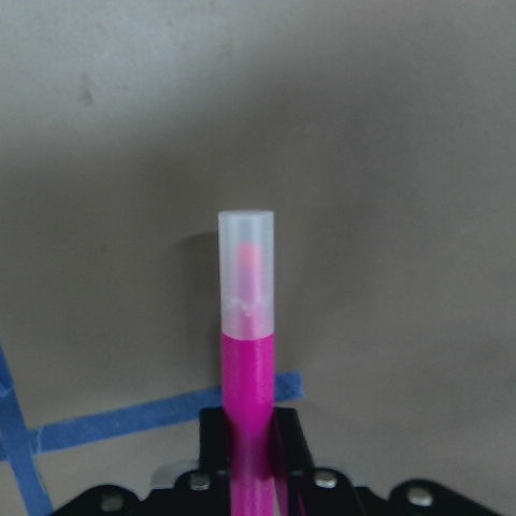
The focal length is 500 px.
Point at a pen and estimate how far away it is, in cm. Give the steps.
Position in the image: (245, 231)
Endpoints: (222, 363), (274, 363)
Size in pixels = 274 - 222 = 52 px
Actual size ≈ 1.5 cm
Depth = focal length * actual size / size in pixels = 500 * 1.5 / 52 = 14.4 cm
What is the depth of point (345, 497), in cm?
10.7
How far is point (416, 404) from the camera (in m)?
0.17
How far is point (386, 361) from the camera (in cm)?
16.5
